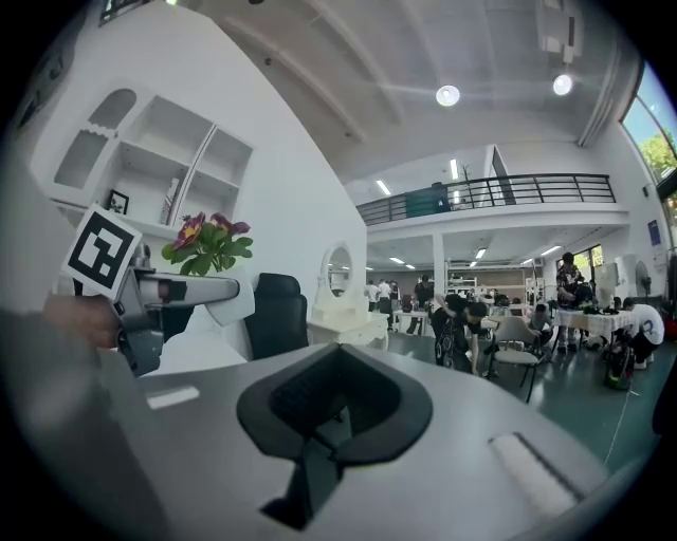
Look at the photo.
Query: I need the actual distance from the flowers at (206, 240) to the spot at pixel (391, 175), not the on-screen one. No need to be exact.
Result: About 5.1 m
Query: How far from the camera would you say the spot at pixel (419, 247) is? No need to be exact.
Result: About 3.5 m
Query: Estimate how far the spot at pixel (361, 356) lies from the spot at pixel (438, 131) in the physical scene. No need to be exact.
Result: About 4.9 m
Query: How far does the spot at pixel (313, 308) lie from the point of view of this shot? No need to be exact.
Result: About 1.4 m
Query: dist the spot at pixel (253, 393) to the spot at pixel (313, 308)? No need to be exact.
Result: About 1.4 m
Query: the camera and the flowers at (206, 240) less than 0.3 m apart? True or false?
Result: True
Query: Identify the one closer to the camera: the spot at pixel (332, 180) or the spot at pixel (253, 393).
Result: The spot at pixel (253, 393)
